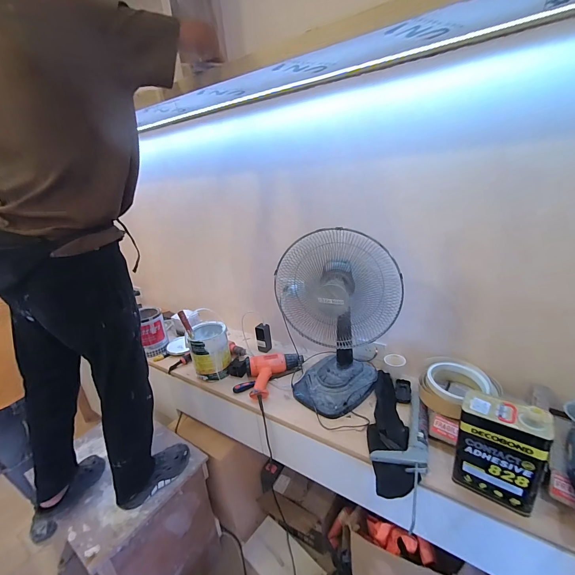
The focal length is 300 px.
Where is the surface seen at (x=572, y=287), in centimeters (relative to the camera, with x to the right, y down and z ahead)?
(82.8, -0.1, 86.8)

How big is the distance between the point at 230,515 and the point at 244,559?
19.1cm

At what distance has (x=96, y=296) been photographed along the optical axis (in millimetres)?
763

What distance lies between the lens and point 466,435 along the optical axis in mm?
709

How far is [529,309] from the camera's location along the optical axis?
3.357 ft

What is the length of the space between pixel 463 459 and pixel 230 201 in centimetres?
124.7

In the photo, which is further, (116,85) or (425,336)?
(425,336)

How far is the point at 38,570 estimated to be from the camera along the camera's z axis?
1.339 metres

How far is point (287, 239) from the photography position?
1295mm

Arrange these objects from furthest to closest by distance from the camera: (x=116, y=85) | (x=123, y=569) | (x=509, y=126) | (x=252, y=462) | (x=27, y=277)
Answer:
1. (x=252, y=462)
2. (x=123, y=569)
3. (x=509, y=126)
4. (x=27, y=277)
5. (x=116, y=85)

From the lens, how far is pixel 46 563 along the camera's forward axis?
4.483 ft

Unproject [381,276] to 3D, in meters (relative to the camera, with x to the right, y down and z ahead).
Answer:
(0.291, -0.035, 0.930)

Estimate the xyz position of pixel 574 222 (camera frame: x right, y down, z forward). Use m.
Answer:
(0.786, -0.179, 0.817)

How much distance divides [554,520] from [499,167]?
3.059 feet

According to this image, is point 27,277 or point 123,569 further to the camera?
point 123,569

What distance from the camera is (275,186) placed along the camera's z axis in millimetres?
1221

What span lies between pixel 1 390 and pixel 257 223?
134.3cm

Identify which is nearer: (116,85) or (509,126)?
(116,85)

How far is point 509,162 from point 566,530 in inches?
36.91

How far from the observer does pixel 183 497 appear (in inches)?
43.73

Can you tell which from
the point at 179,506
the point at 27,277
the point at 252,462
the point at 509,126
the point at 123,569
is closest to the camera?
the point at 27,277

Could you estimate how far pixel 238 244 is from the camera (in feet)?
4.761

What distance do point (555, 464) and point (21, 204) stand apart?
140.3 cm
